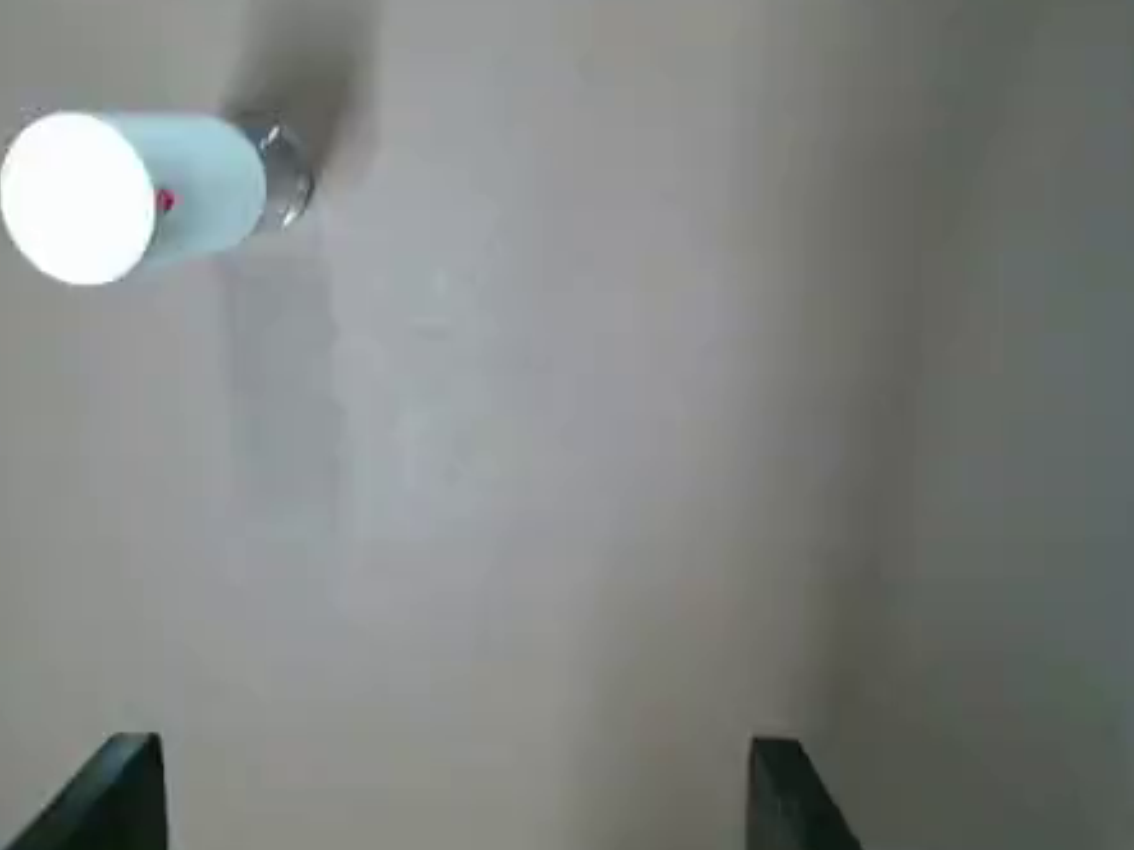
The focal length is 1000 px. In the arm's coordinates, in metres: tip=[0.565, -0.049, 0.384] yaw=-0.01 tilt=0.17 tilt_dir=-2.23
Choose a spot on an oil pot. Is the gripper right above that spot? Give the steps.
Oil pot: pixel (129, 195)
Going straight down, the gripper lands at: (586, 337)
Error right in the image ~ -0.154 m
Error up in the image ~ 0.079 m
Image right, in the arm's axes = (cos(yaw), sin(yaw)) = (cos(-0.01), sin(-0.01)) = (1.000, -0.010)
Image up, in the arm's axes = (-sin(yaw), cos(yaw)) = (0.010, 1.000)
Move = error right * image right + error up * image up = -0.154 * (1.000, -0.010) + 0.079 * (0.010, 1.000) = (-0.153, 0.081) m
Target = tip + move = (0.565, -0.049) + (-0.153, 0.081) = (0.412, 0.032) m
Distance to move = sqrt((-0.153)**2 + 0.081**2) = 0.173 m
Lined up (within 0.02 m)? 0.173 >= 0.02, so no
